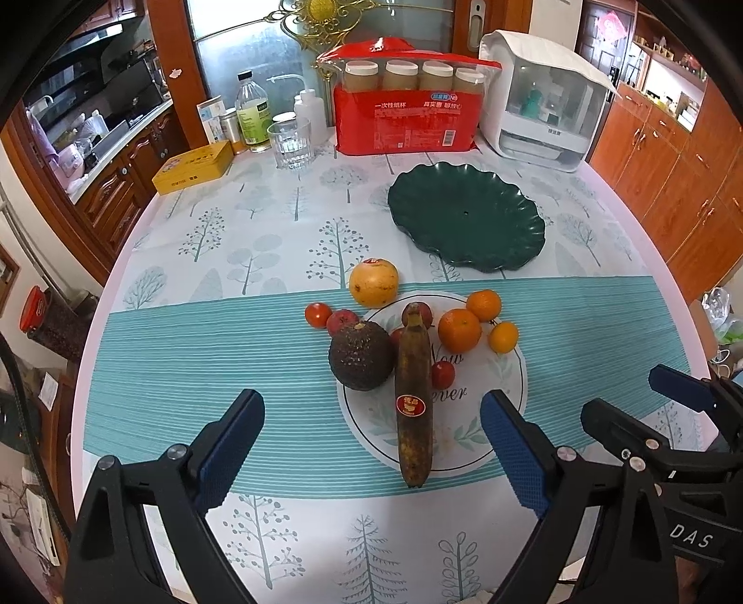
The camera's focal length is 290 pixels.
further back: the dark avocado or the white appliance near (543,105)	The white appliance.
the dark avocado width (real)	5.8 cm.
the dark green scalloped plate observed depth	39.3 cm.
measured distance the dark avocado near (362,351) to the dark green scalloped plate near (473,219)	28.7 cm.
